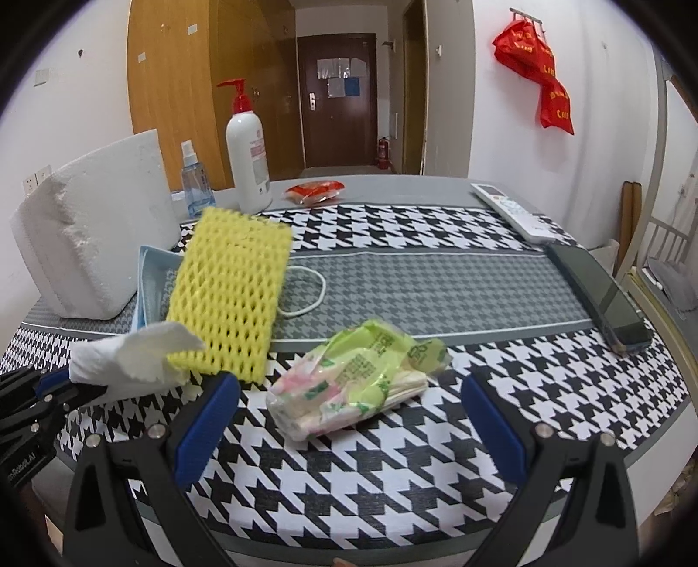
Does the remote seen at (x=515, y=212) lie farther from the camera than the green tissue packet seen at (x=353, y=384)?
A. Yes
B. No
A. Yes

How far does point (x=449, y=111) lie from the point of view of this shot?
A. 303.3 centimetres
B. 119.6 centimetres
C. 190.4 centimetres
B. 119.6 centimetres

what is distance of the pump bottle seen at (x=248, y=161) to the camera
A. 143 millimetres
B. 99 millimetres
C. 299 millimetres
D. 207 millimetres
C. 299 millimetres

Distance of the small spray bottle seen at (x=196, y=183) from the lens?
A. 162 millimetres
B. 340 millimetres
B. 340 millimetres

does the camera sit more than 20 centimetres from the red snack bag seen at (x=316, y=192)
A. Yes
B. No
A. Yes

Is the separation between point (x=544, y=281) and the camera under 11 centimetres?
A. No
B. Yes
A. No

